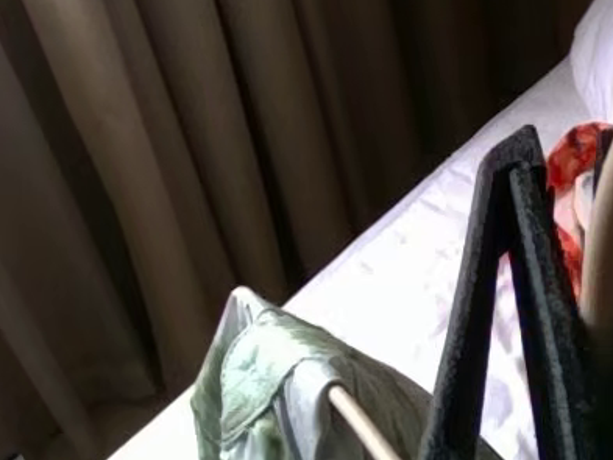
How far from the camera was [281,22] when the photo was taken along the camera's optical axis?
1.84 metres

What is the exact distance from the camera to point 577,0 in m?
2.11

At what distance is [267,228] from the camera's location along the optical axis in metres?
1.98

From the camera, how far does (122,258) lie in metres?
1.99

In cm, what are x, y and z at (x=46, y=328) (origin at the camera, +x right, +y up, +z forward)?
(-46.0, -17.7, 195.8)

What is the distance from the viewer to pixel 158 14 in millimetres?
1756

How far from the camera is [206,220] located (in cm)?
190.4

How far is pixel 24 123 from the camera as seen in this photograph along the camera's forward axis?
1811 mm

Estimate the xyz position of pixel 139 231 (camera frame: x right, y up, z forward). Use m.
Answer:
(-0.278, 0.000, 1.831)

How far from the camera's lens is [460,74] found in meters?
2.18

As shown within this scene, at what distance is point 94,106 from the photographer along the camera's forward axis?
5.605 feet

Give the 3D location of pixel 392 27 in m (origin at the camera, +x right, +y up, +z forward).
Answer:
(0.185, 0.429, 2.112)
